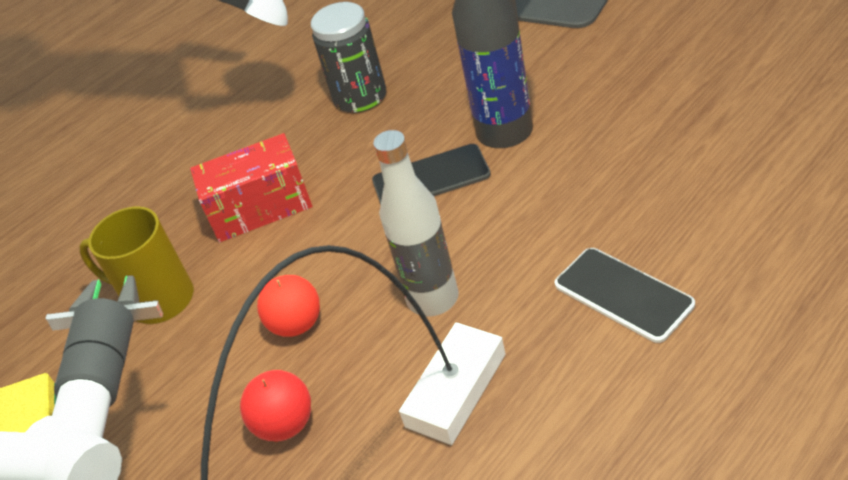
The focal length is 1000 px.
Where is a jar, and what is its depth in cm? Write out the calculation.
Location: (348, 57)
Edges: (321, 65), (375, 49)
Apparent span = √((375 − 321)² + (65 − 49)²) = 56 px
True span ≈ 7.5 cm
Depth = focal length × true span / apparent span = 1000 × 7.5 / 56 = 133.9 cm
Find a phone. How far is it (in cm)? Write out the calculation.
Location: (625, 294)
Edges: (568, 267), (679, 322)
Apparent span = √((679 − 568)² + (322 − 267)²) = 124 px
True span ≈ 13.9 cm
Depth = focal length × true span / apparent span = 1000 × 13.9 / 124 = 112.1 cm
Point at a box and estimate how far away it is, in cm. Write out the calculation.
Location: (250, 187)
Edges: (202, 206), (298, 169)
Apparent span = √((298 − 202)² + (206 − 169)²) = 103 px
True span ≈ 12.4 cm
Depth = focal length × true span / apparent span = 1000 × 12.4 / 103 = 120.4 cm
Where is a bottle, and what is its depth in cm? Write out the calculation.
Location: (414, 229)
Edges: (384, 230), (439, 216)
Apparent span = √((439 − 384)² + (230 − 216)²) = 57 px
True span ≈ 5.8 cm
Depth = focal length × true span / apparent span = 1000 × 5.8 / 57 = 101.8 cm
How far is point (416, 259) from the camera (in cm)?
104.1
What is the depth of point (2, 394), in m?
1.112
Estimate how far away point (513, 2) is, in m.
1.163
